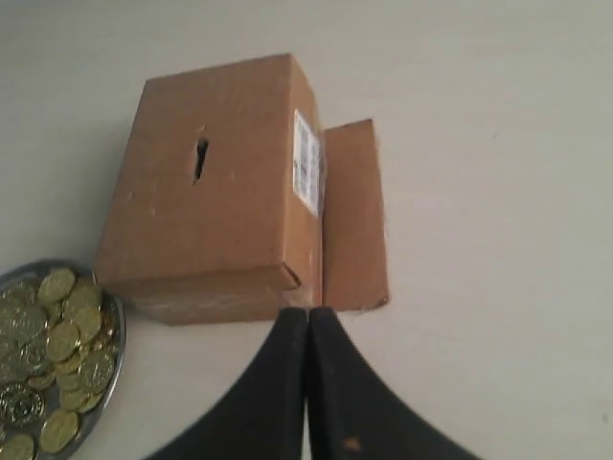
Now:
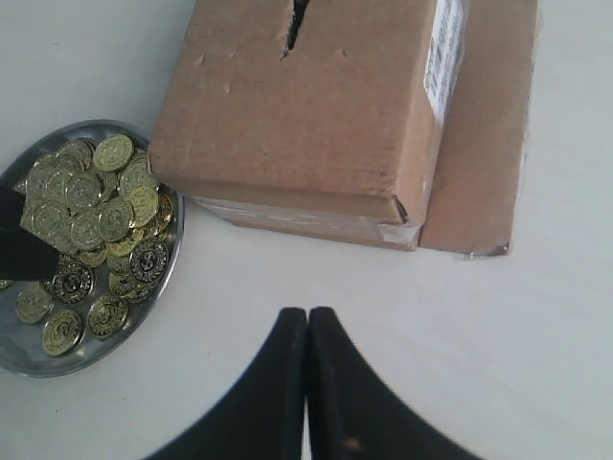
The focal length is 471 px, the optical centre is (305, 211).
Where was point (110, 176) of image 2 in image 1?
[55, 306]
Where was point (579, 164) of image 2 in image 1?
[422, 231]
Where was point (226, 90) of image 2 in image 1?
[153, 212]
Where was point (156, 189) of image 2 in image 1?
[98, 308]
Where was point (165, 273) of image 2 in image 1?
[111, 379]
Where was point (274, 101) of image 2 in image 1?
[189, 214]
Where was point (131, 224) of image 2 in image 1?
[77, 342]
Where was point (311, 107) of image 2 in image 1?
[217, 214]
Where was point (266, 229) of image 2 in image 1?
[199, 323]
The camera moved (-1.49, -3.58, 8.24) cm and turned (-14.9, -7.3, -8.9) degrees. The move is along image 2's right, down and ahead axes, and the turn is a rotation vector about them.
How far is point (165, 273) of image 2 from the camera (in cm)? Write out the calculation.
In image 1: (111, 379)
Lens distortion: small
With the camera's turn undone = (111, 379) rotated by (14.9, 7.3, 8.9) degrees = (173, 222)
Parallax in y = 222 − 273 = -51 px
Pixels from centre = 222 − 211 = 11 px
Depth = (focal length × move down − pixels from centre × move ahead) ÷ parallax = (471 × (-3.58) − 11 × 8.24) ÷ (-51) = (-1686.18 − 90.64) ÷ (-51) = -1776.82 ÷ (-51) = 34.8 cm
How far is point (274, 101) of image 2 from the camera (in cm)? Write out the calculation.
In image 1: (189, 214)
Lens distortion: small
With the camera's turn undone = (189, 214) rotated by (14.9, 7.3, 8.9) degrees = (259, 77)
Parallax in y = 77 − 101 = -24 px
Pixels from centre = 77 − 211 = -134 px
Depth = (focal length × move down − pixels from centre × move ahead) ÷ parallax = (471 × (-3.58) − (-134) × 8.24) ÷ (-24) = (-1686.18 − (-1104.16)) ÷ (-24) = -582.02 ÷ (-24) = 24.3 cm
